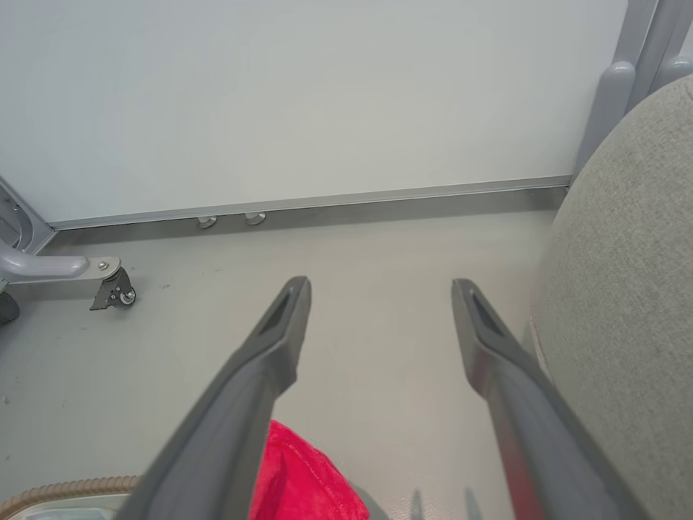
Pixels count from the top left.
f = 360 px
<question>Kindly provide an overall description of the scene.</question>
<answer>The scene is an indoor floor area viewed from above a gripper, whose two dark grey fingers point towards a large white panel. A rounded object covered in grey fabric stands on the right, while a metal frame with a caster wheel is visible on the left. At the bottom, a piece of bright fabric lies partly behind the left finger, near the woven-looking tan rim of another object.</answer>
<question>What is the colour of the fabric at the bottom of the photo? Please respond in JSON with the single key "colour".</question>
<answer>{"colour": "red"}</answer>
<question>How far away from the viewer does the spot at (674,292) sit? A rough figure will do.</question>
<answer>Roughly 15 centimetres</answer>
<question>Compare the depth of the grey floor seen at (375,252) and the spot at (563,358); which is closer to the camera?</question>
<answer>The spot at (563,358)</answer>
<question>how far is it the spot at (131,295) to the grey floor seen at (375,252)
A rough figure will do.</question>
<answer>Roughly 40 centimetres</answer>
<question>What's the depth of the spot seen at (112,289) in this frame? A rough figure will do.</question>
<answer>Roughly 56 centimetres</answer>
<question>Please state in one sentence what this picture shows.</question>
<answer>The picture shows two gripper fingers extended over a smooth floor, with a white panel ahead and a rounded, fabric-covered object on the right.</answer>
